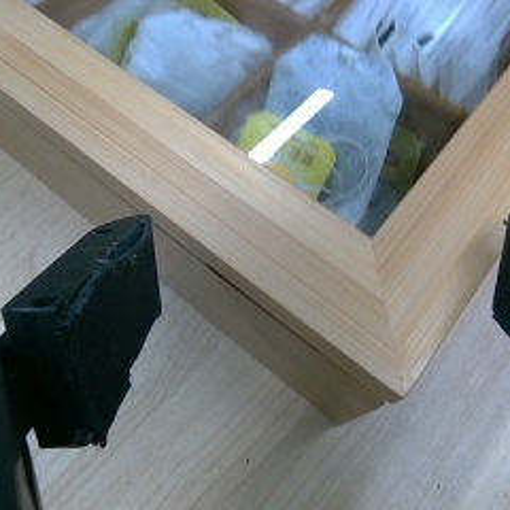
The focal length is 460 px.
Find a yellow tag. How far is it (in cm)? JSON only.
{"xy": [302, 164], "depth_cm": 13.3}
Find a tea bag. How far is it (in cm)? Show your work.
Pixel: (321, 66)
Edge pixels: (266, 106), (387, 146)
Span in pixels = sqrt((387 - 266)^2 + (146 - 106)^2) = 127 px
Real span: about 3.7 cm
Distance from the camera = focal length * real span / span in pixels = 460 * 3.7 / 127 = 13.4 cm
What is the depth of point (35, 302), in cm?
6.9
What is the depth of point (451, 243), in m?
0.109
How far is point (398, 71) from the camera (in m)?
0.135
